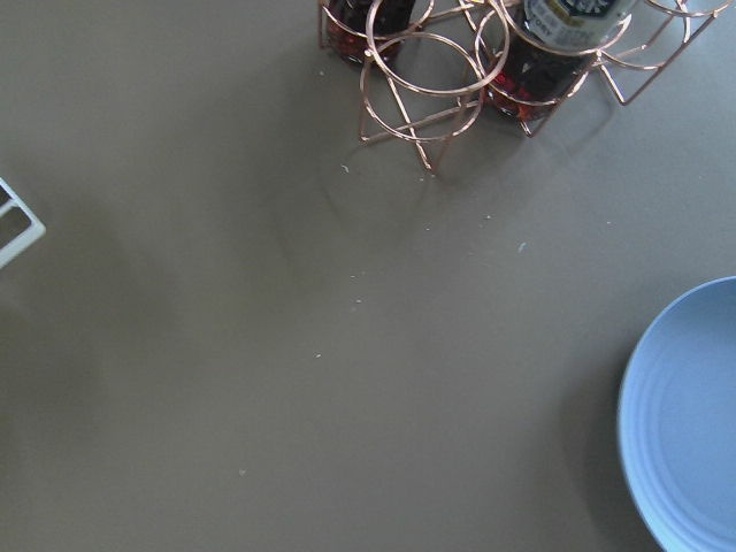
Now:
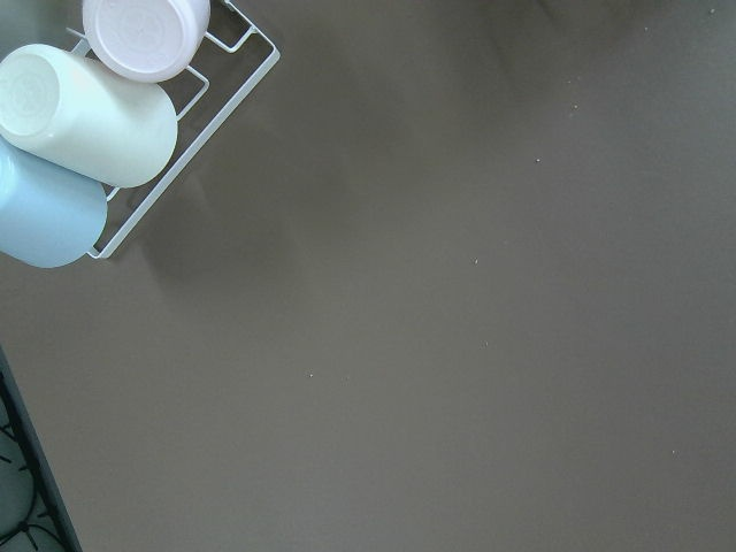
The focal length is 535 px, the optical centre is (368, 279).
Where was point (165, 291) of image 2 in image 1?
out of view
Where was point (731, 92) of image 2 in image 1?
[511, 294]
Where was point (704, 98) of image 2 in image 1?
[486, 298]
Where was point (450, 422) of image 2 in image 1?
out of view
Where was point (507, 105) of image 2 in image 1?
[290, 296]
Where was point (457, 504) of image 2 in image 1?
out of view
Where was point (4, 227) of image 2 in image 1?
out of view
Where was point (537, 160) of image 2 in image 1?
[320, 355]
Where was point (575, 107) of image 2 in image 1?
[360, 301]
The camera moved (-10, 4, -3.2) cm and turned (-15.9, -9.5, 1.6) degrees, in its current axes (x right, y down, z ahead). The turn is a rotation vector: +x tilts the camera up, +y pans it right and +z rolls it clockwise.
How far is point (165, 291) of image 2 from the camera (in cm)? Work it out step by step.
Same point in image 1: out of view, so can't triangulate
Estimated depth: about 44.6 cm
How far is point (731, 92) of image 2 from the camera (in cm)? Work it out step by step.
Same point in image 1: (511, 294)
Lens distortion: small
Without the rotation = (511, 294) rotated by (15.9, 9.5, -1.6) degrees = (617, 133)
Shift in x = 617 - 731 = -114 px
Pixels from centre = 617 - 368 = 249 px
Depth = (focal length * move right - pixels from centre * move ahead) / shift = (535 * (-10) - 249 * (-3.2)) / (-114) = (-5350 - (-796.8)) / (-114) = -4553.2 / (-114) = 39.9 cm
